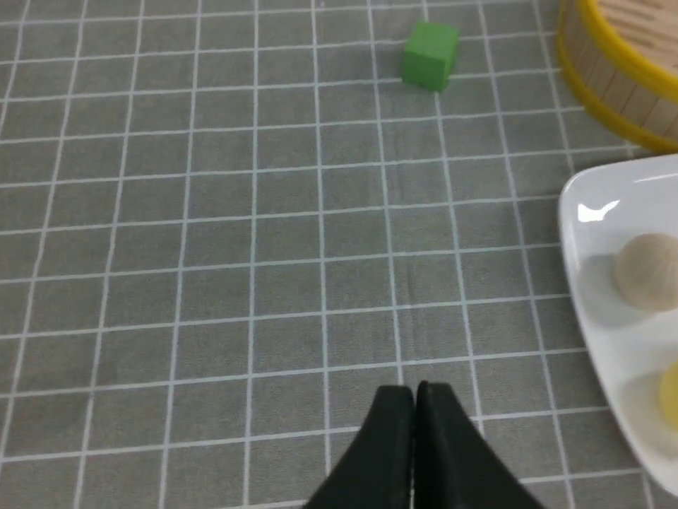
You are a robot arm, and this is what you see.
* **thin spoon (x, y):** Not in the image.
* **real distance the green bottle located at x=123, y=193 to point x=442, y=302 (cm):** Green bottle not found.
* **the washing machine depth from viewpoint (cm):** Washing machine not visible.
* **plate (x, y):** x=638, y=367
